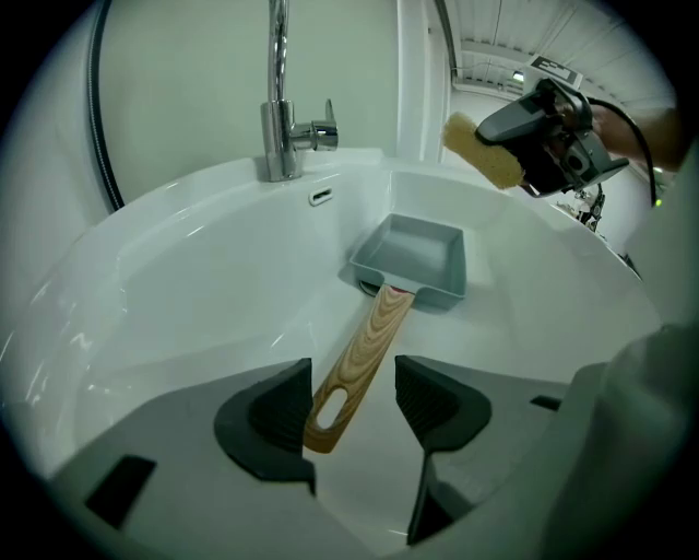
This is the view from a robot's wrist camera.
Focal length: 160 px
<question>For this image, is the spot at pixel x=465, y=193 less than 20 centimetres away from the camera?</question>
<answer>no</answer>
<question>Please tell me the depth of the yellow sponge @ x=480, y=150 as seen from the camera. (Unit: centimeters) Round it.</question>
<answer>About 11 centimetres.</answer>
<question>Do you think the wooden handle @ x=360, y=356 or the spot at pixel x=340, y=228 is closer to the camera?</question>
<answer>the wooden handle @ x=360, y=356</answer>
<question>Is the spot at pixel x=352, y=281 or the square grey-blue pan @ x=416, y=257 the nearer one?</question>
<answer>The spot at pixel x=352, y=281, by the look of it.</answer>
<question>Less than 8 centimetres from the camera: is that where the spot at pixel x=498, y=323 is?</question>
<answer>no</answer>
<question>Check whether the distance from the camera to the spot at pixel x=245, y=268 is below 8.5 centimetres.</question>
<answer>no</answer>
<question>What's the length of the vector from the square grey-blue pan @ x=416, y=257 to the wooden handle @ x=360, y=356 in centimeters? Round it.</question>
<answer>I get 23 centimetres.</answer>
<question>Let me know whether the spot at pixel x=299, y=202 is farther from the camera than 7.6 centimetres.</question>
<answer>yes</answer>
